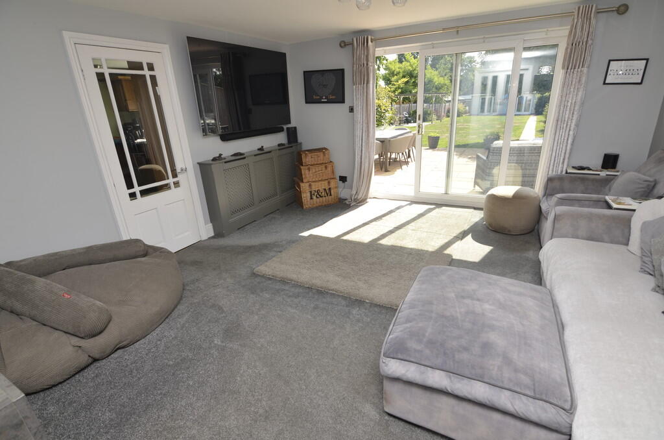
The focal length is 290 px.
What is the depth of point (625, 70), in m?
3.217
